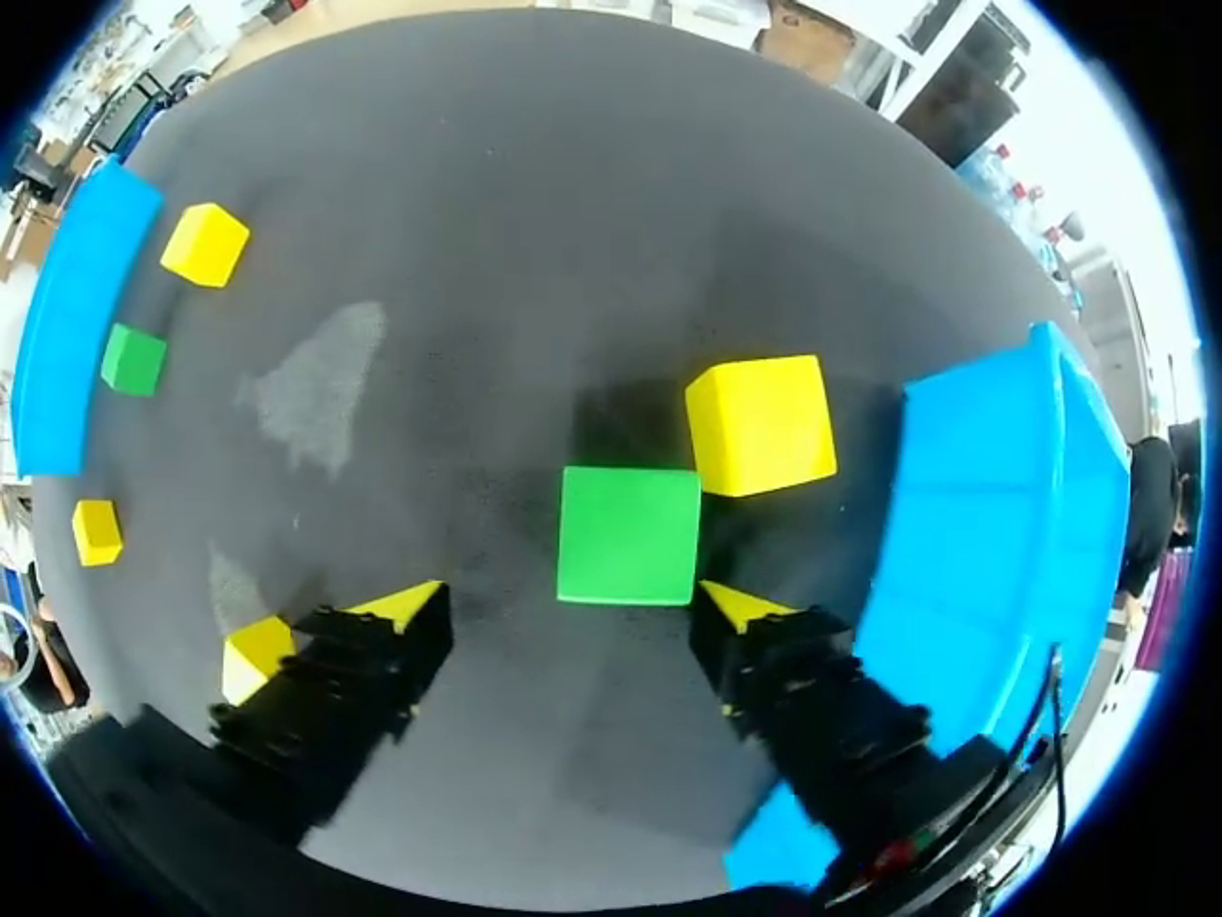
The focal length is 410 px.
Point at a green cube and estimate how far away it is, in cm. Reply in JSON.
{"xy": [631, 537], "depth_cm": 8.0}
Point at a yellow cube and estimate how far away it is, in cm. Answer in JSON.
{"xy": [760, 425], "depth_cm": 8.2}
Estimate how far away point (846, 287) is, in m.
0.115
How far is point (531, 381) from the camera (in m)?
0.113
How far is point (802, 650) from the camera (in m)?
0.064
